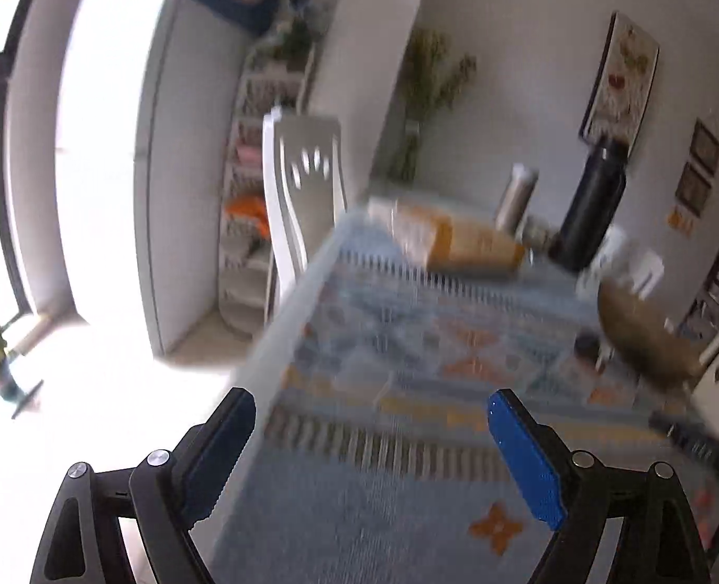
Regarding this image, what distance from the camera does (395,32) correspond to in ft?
2.336

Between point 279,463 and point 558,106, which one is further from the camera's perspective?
point 558,106

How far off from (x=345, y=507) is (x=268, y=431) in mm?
67

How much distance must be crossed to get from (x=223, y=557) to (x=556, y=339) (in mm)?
441

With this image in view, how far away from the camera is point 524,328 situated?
382 mm

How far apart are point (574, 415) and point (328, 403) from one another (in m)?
0.250

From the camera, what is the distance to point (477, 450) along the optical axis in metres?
0.206

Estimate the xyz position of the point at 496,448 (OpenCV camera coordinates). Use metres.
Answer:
(0.105, 0.120, 0.210)

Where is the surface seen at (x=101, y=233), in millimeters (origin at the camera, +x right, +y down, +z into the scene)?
(-779, -183, 731)

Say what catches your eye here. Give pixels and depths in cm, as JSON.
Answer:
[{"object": "bowl", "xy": [639, 331], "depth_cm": 32.1}]

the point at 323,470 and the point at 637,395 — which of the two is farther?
the point at 637,395

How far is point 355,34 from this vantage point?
0.729 metres

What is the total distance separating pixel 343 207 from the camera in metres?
0.871

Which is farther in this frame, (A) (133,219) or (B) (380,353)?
(A) (133,219)

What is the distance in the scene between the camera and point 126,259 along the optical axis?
77.1 cm

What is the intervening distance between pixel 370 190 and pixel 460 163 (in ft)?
1.422

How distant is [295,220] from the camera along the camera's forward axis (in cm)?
68.8

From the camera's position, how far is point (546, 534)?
14.5 cm
